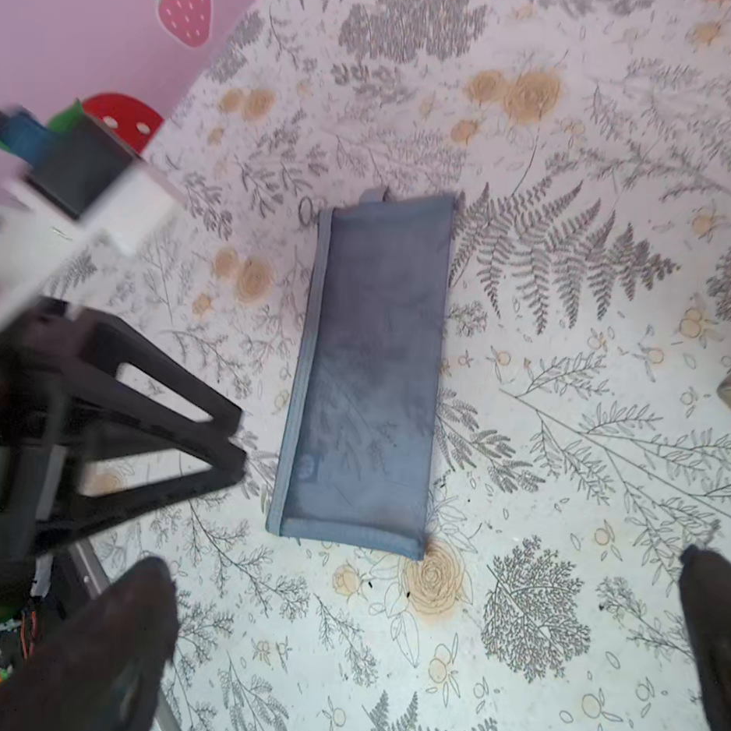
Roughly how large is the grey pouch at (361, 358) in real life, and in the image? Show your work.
True size ≈ 23.1 cm
Edge pixels: (345, 542), (375, 201)
Size in the image = √((375 - 345)² + (542 - 201)²) = 342 px
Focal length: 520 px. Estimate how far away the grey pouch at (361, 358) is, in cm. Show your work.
Depth = focal length × true size / size in the image = 520 × 23.1 / 342 = 35.1 cm
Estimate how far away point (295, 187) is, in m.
0.461
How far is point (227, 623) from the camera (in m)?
0.348
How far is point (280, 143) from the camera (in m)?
0.488
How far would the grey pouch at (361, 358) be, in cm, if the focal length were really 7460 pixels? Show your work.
Depth = focal length × true size / size in the image = 7460 × 23.1 / 342 = 503.9 cm
